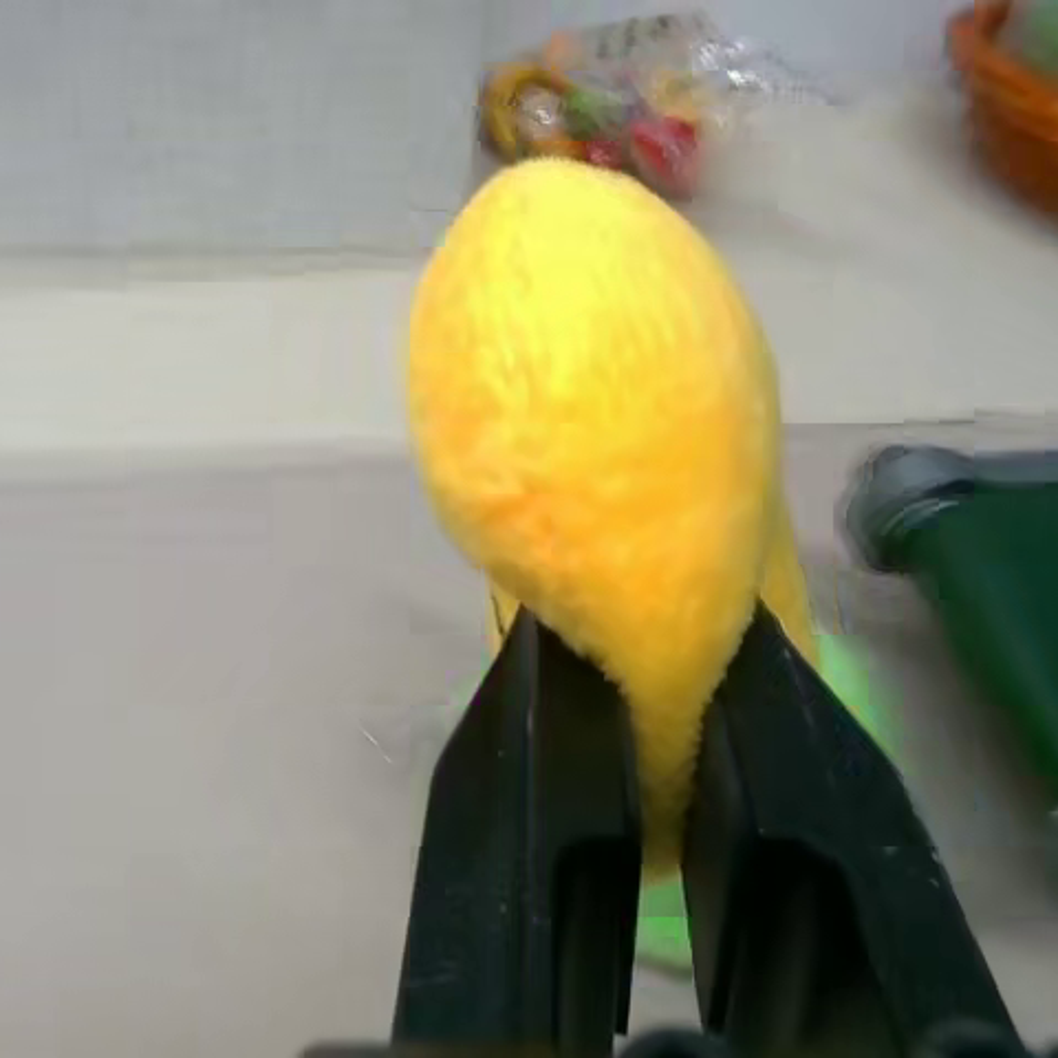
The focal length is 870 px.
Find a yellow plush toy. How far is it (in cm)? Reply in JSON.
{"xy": [598, 419], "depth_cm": 6.5}
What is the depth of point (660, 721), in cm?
6.8
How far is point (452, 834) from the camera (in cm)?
6.2
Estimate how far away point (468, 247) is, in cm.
7.4
